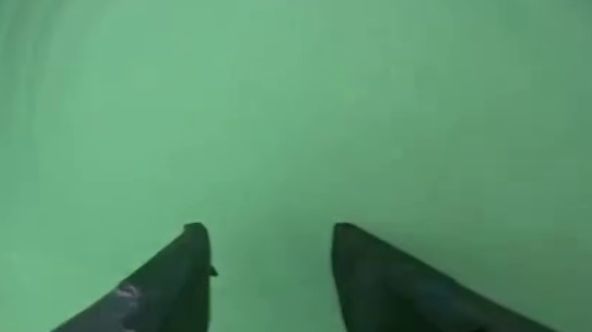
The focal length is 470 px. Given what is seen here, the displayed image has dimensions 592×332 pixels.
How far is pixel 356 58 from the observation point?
112 millimetres

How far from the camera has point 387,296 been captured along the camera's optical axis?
8.0 cm

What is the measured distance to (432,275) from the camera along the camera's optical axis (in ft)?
0.27

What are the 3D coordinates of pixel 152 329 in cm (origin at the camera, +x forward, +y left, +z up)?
(5.9, 1.9, -2.1)

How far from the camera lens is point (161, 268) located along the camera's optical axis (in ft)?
0.26

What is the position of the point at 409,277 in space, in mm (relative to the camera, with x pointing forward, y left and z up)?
(82, -18, -19)

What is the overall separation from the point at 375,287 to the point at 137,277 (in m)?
0.04

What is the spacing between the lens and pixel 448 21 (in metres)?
0.10

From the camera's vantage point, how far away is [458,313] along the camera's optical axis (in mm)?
69

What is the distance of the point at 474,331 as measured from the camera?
6.5cm

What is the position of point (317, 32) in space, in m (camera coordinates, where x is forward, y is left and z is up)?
(0.115, -0.005, 0.032)

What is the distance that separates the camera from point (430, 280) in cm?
8.1

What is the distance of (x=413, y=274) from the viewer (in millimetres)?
83
